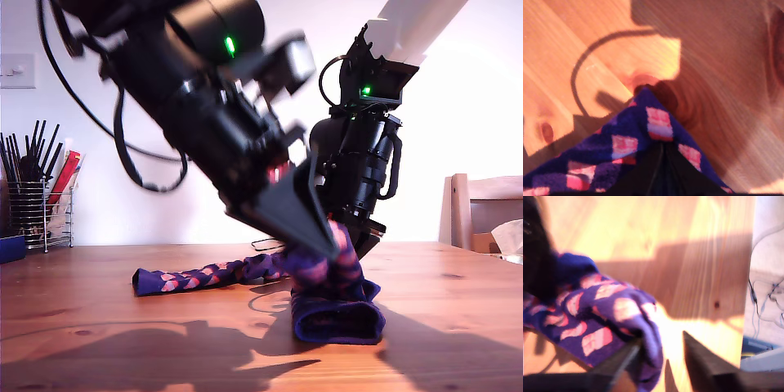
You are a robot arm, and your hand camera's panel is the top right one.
Report the depth value at the sock at [623, 145]. (in inches) Roughly is fine.
It's 5 inches away.
Which is the closer of the two, point [532, 13] or point [641, 34]?
I'd say point [641, 34].
I'm wondering how far the sock at [623, 145] is from point [641, 34]. (in inches) Roughly is fine.
My estimate is 3 inches.
Find out if point [644, 49] is farther than 3 inches from the camera
yes
Nearer to camera: point [722, 191], or point [737, 158]?
Point [722, 191] is closer.
Compare point [546, 16] with point [710, 190]: which one is closer to the camera?
Should be point [710, 190].
Point [710, 190] from point [546, 16], distance in inches? Roughly is fine.
Roughly 6 inches in a straight line.
